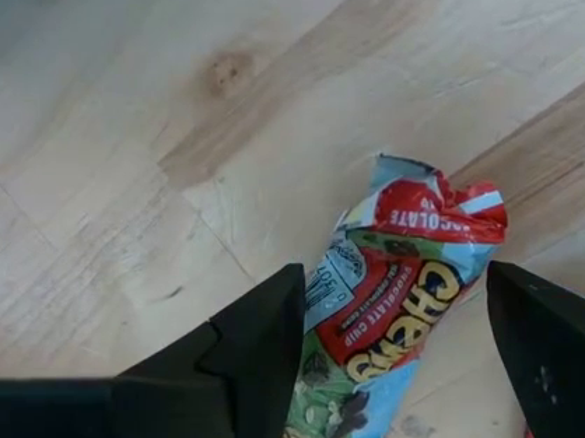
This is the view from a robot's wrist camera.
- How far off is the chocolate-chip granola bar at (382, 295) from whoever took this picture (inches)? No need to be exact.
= 4
